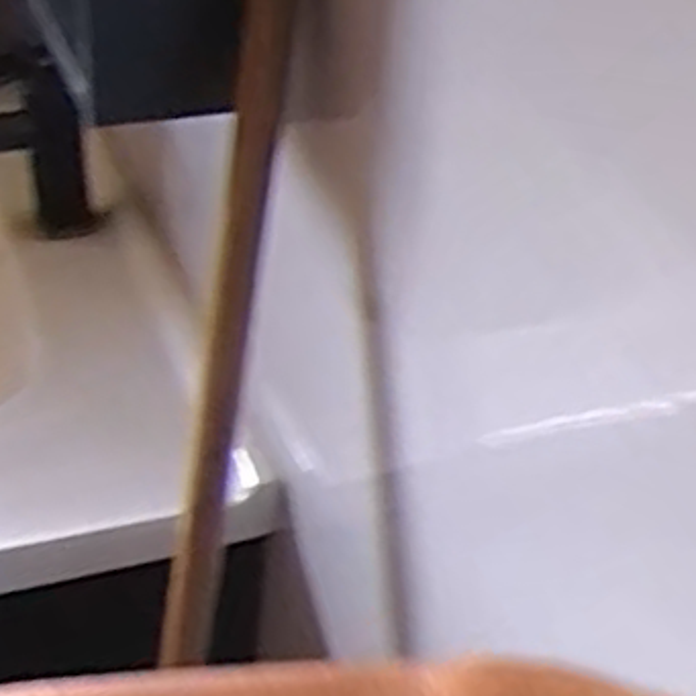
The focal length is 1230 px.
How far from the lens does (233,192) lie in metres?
0.698

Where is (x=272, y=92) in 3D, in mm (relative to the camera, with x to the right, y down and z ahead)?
(-41, -138, 670)

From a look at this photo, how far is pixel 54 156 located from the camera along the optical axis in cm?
106.7

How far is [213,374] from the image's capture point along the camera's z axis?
28.50 inches

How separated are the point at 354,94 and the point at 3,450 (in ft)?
1.368

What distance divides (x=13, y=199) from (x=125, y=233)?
10.4cm

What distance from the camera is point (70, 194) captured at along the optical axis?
1112mm

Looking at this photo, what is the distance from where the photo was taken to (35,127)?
1043mm

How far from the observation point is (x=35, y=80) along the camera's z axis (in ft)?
3.280

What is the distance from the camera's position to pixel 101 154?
106.7cm

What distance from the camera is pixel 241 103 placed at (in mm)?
673

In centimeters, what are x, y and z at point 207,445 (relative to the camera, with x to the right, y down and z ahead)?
(-8.6, 6.0, 74.8)

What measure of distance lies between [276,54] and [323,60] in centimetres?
2.5

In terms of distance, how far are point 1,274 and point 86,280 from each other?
0.078 metres

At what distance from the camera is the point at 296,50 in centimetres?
65.5

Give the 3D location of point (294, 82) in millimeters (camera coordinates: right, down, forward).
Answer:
(-28, -141, 655)
